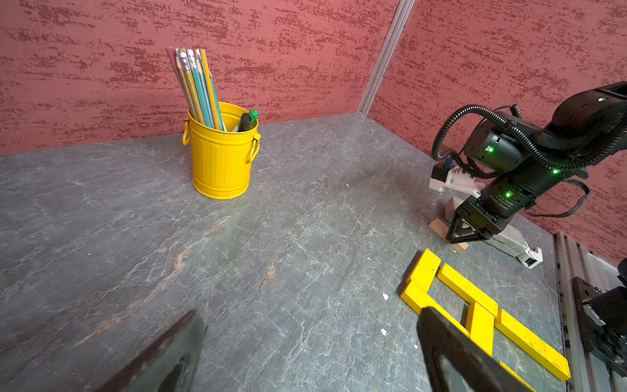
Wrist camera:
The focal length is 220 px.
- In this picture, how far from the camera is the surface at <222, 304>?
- about 252 mm
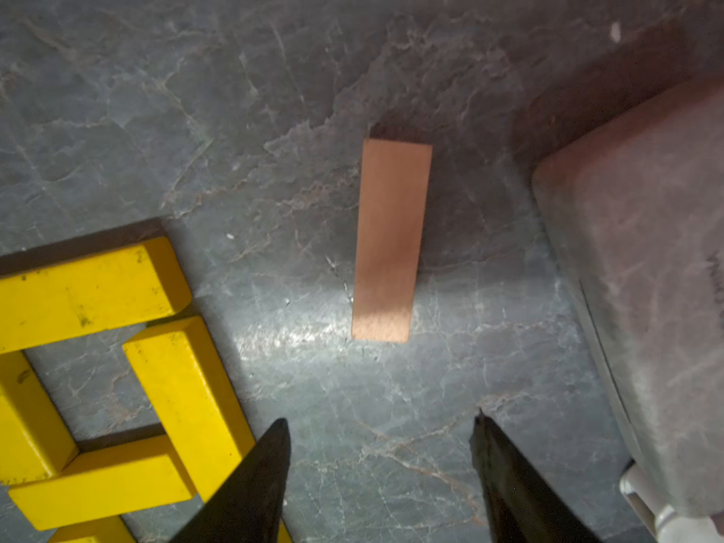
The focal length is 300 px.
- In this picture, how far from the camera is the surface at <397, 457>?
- about 170 mm
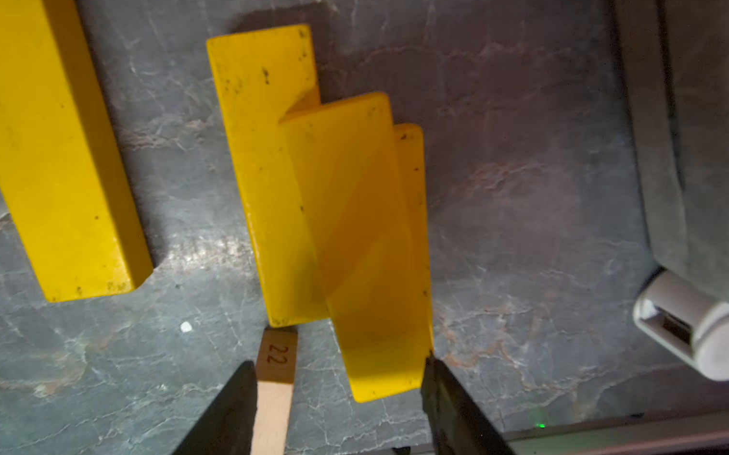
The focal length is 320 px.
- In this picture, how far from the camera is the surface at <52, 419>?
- about 135 mm
